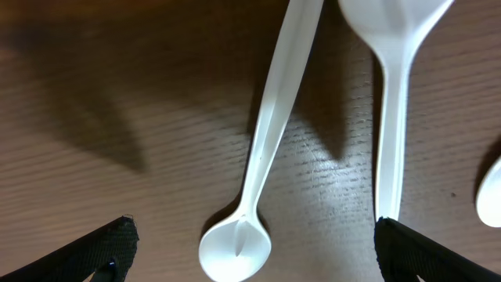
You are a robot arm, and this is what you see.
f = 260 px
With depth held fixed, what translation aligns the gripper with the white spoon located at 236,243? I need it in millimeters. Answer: Left 7 mm and down 27 mm.
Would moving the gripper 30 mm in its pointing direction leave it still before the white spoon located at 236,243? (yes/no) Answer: No.
